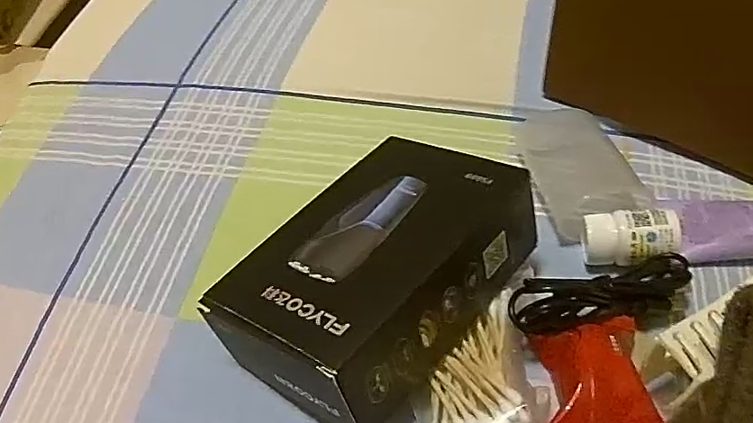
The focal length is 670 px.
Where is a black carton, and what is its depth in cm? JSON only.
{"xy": [383, 273], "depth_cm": 25.2}
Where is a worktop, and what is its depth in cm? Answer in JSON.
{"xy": [329, 12], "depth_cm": 45.8}
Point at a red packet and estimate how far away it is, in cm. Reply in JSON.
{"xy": [590, 380], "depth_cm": 25.2}
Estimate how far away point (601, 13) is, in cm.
33.2
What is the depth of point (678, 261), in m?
0.30
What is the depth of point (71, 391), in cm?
28.5
